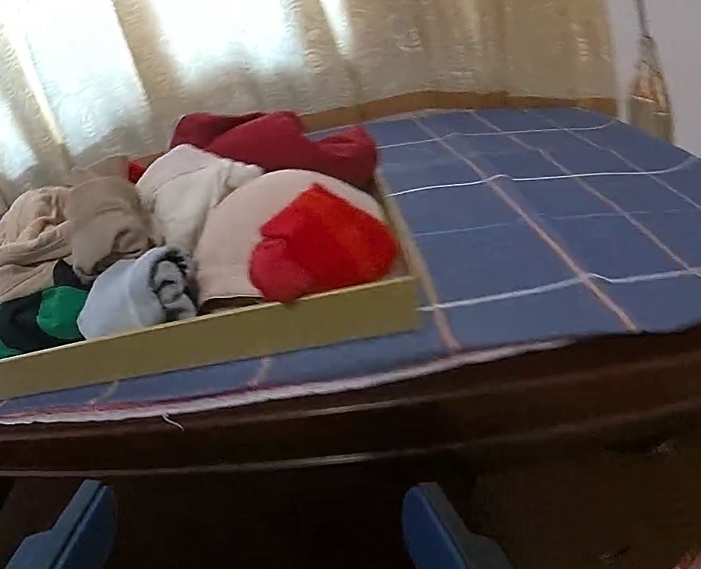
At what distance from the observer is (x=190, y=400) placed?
219mm

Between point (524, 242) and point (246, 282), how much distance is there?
7.04 inches

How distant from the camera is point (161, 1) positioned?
0.57 metres

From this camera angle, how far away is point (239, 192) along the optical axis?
0.29 meters

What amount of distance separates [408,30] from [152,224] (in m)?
0.51

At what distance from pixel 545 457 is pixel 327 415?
0.18 metres

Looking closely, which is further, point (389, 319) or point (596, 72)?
point (596, 72)

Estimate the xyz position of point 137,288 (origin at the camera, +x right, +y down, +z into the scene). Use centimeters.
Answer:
(-10.9, 0.0, 23.1)

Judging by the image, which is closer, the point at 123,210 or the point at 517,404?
the point at 517,404

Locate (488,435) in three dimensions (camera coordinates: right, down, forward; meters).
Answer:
(0.072, 0.073, 0.229)

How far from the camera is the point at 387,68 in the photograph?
65.3 centimetres

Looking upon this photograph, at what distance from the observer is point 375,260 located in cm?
23.7

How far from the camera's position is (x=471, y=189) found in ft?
1.30

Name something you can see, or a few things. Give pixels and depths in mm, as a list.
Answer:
- blue checked cloth [564, 230]: 309 mm
- shallow yellow tray [174, 347]: 228 mm

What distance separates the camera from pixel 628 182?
379 mm

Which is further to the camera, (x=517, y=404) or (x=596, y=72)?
(x=596, y=72)

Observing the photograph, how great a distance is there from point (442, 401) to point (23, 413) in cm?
23.4

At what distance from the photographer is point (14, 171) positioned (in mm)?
695
